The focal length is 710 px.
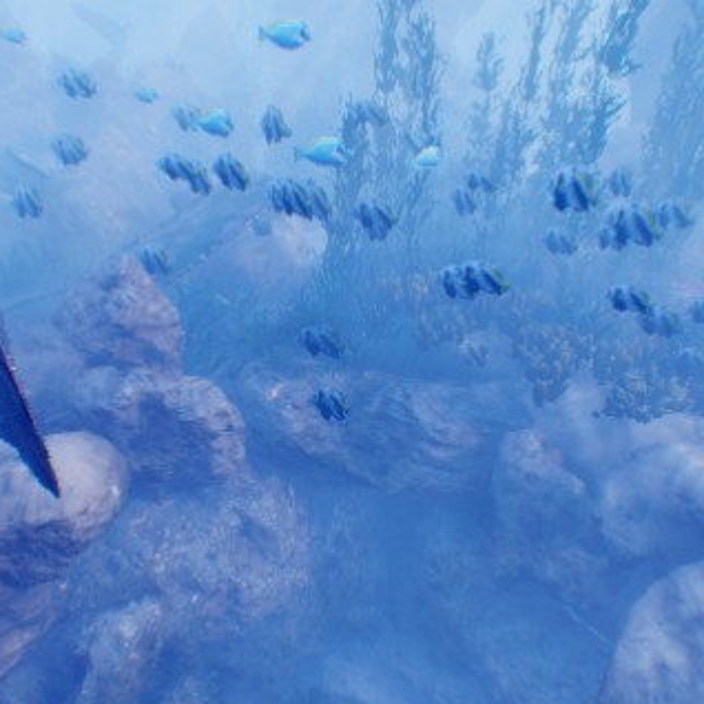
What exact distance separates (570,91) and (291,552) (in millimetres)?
38699

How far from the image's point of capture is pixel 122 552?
34.1 ft

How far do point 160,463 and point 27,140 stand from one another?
1870cm

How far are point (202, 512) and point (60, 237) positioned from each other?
9.22 meters

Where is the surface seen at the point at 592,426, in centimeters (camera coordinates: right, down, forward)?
(403, 129, 1185)

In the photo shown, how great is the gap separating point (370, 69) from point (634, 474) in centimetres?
2834

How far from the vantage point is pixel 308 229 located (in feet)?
72.4

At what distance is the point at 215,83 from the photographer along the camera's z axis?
36.3 meters

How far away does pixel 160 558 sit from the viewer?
1065 cm

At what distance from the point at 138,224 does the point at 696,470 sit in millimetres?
13368

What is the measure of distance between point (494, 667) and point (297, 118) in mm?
21609

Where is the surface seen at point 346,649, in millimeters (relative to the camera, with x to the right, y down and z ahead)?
(-115, 6064, 13885)

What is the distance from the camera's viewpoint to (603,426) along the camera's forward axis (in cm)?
1182

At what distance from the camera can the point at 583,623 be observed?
37.2ft

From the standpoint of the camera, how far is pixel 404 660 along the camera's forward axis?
13266mm

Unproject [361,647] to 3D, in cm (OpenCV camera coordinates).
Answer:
(20, 603, 1391)

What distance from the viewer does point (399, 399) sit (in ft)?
40.6

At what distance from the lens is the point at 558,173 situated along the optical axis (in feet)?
25.9

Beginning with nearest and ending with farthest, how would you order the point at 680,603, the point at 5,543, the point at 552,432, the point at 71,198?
the point at 5,543 → the point at 680,603 → the point at 552,432 → the point at 71,198

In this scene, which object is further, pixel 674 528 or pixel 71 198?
pixel 71 198

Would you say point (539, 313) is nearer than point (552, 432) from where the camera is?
No

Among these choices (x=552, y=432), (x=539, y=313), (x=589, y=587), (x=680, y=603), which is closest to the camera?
(x=680, y=603)

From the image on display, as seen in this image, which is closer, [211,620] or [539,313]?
[211,620]
